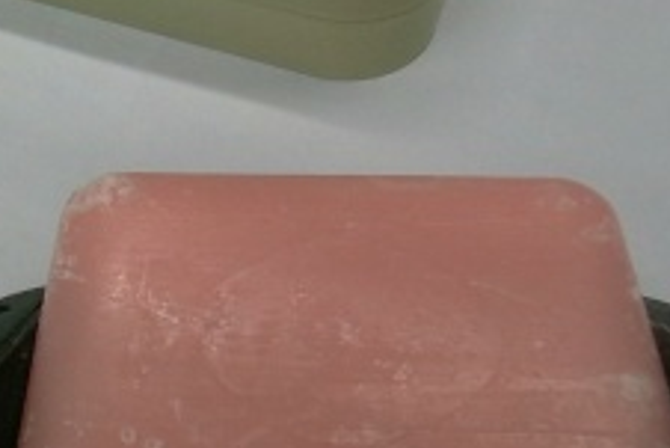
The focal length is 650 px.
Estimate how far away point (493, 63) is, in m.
0.14
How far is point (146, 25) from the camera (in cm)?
13.7
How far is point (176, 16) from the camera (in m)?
0.13
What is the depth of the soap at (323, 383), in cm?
7.1
